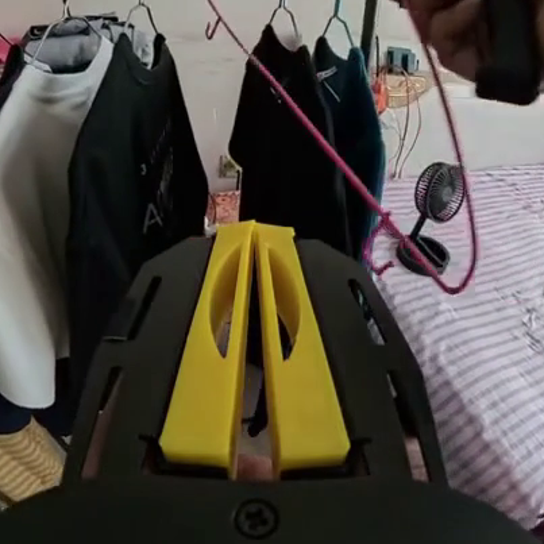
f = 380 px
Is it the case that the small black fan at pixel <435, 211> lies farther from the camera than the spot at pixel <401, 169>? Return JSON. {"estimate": false}
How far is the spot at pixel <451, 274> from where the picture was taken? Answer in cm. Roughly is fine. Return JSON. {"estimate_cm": 125}
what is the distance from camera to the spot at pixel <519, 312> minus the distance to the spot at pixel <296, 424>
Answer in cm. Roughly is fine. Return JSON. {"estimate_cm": 108}
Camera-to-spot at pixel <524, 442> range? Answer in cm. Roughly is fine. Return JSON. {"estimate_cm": 81}
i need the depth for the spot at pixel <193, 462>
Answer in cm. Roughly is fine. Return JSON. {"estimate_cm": 7}
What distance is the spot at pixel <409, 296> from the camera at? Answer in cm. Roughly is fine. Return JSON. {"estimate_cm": 122}
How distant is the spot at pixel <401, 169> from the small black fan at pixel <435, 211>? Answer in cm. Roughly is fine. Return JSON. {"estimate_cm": 57}
